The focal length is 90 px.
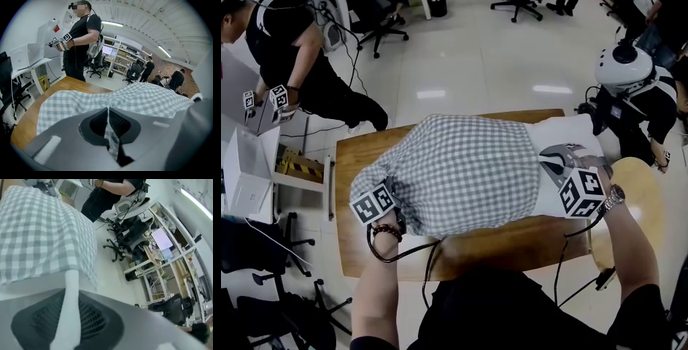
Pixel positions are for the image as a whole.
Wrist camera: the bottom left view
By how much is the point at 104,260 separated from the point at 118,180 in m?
1.54

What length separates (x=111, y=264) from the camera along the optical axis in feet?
7.19

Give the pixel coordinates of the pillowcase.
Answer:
[35,238]

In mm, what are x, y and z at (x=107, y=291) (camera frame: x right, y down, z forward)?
(28, 492, 1750)

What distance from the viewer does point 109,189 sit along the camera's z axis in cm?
68.1

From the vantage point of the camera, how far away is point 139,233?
5.912 feet

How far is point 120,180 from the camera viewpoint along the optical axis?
71.2 cm

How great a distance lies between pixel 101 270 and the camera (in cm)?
185.9

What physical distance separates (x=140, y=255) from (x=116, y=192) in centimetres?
173.4

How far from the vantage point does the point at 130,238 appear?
1.94m

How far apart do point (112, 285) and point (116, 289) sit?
0.12 m

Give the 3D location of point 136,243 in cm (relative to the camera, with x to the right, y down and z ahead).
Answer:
(66.0, -42.8, 198.0)

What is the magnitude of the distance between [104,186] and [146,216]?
120.2 centimetres

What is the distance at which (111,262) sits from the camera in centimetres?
220.2

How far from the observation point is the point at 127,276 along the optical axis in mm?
2453
